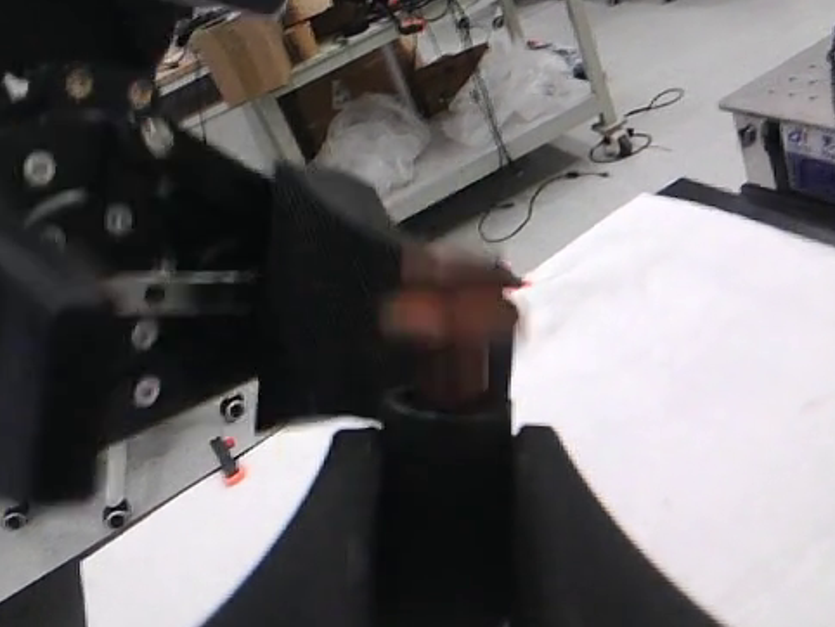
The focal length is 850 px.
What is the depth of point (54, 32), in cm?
16.1
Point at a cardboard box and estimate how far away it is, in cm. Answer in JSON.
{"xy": [245, 54], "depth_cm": 233.0}
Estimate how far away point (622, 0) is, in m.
3.95
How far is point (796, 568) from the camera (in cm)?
43.4
